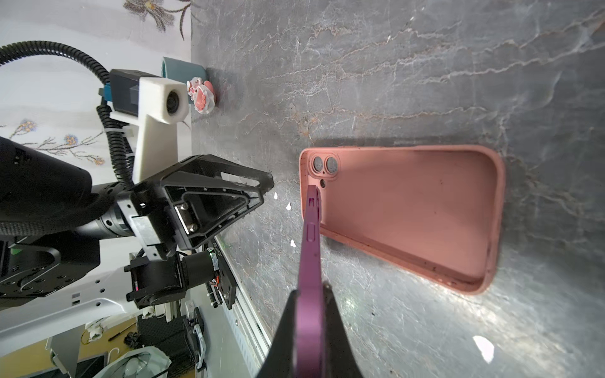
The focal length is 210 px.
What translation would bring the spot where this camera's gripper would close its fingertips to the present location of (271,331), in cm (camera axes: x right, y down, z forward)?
(-5.7, 16.0, 22.4)

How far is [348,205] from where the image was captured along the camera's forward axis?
0.180 m

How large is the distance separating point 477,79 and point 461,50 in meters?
0.017

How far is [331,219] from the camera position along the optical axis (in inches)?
7.74

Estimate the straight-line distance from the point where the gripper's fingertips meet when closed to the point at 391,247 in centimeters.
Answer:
8.4

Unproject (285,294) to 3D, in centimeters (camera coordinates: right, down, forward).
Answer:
(-3.3, 13.9, 27.8)

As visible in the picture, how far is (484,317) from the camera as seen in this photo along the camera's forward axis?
0.116m

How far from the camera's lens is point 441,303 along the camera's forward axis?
132mm

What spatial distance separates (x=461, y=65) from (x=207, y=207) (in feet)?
0.703

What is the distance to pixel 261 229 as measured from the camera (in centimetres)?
31.3

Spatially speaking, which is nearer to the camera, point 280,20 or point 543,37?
point 543,37

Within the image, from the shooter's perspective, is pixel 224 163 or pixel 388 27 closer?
pixel 388 27

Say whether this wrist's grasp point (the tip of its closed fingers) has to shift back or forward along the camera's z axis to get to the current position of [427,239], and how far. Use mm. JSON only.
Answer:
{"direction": "forward", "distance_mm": 40}

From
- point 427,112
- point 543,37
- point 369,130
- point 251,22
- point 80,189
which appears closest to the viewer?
point 543,37

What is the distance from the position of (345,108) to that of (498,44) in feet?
0.313

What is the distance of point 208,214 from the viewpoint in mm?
202

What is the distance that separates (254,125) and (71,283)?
25.7 centimetres

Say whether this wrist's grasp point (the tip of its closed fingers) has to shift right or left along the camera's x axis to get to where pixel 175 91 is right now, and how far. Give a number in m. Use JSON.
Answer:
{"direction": "left", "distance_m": 0.115}

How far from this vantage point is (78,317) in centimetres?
32.3

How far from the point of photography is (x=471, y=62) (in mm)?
110

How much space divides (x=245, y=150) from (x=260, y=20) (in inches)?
6.40

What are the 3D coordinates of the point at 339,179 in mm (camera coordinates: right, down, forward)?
(25, -1, 186)

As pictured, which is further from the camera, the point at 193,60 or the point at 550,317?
the point at 193,60

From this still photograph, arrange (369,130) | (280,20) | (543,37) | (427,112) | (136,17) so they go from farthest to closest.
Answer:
(136,17) > (280,20) > (369,130) > (427,112) > (543,37)

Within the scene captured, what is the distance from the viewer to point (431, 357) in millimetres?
139

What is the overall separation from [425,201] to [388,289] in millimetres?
70

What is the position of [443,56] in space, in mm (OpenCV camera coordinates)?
(74, -65, 120)
